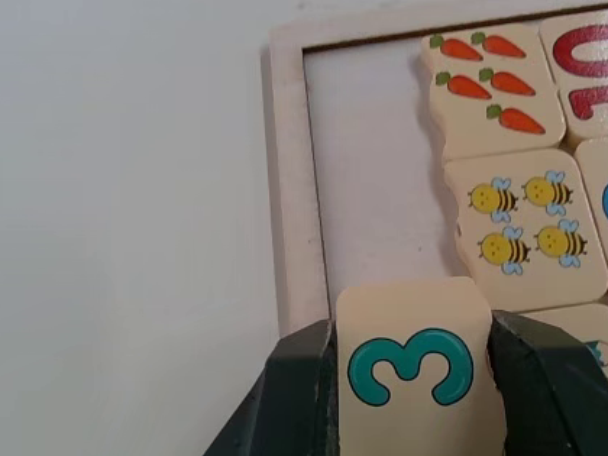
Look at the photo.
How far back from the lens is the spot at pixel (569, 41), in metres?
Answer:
0.134 m.
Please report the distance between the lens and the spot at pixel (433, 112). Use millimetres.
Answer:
133 mm.
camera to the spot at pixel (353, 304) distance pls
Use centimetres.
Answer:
9.9 cm.
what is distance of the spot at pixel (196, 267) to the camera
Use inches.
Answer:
5.0 in.
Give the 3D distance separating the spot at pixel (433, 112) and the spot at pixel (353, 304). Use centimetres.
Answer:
5.7 cm.
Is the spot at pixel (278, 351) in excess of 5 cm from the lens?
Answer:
Yes.
